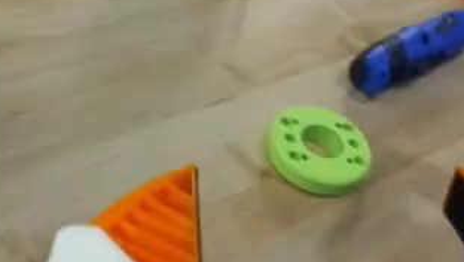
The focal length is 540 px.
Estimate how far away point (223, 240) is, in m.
0.402
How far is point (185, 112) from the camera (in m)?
0.481
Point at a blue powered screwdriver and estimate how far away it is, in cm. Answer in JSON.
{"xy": [427, 42], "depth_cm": 56.0}
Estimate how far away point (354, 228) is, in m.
0.433
